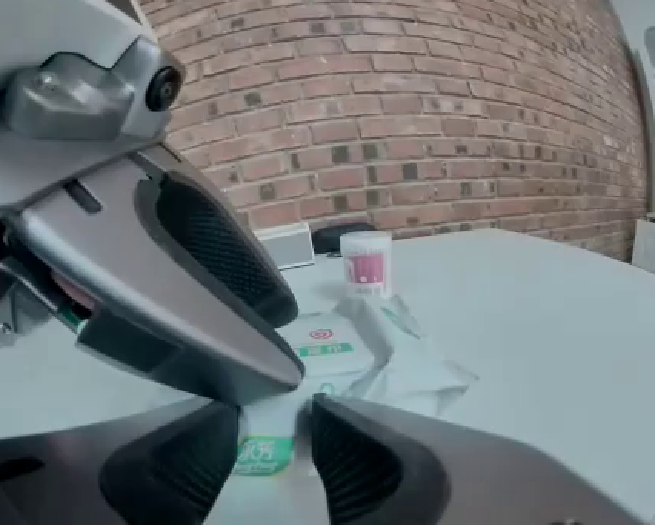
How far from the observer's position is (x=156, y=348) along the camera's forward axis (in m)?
0.053

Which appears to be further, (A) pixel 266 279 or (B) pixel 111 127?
(A) pixel 266 279

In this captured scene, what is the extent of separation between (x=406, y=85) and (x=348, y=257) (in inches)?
22.60

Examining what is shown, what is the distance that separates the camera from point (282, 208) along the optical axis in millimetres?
558

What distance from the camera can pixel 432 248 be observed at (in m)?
0.482

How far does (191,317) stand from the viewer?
58mm

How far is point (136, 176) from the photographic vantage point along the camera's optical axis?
67 mm

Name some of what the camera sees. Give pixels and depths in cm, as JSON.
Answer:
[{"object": "pack", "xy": [337, 347], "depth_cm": 13.0}]

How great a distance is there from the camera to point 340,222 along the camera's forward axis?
591 millimetres

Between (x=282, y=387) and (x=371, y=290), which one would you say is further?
(x=371, y=290)

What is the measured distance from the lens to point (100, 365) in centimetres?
16.4

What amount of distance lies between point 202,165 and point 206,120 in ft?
0.371

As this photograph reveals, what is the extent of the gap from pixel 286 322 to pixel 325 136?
531mm

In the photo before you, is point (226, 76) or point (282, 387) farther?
point (226, 76)

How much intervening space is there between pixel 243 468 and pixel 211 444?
1.66 inches

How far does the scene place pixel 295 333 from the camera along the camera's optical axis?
0.154 m

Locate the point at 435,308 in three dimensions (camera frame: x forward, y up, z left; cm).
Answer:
(24.2, -4.7, -11.6)

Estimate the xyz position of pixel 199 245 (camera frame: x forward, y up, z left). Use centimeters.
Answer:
(11.0, 1.0, 6.7)
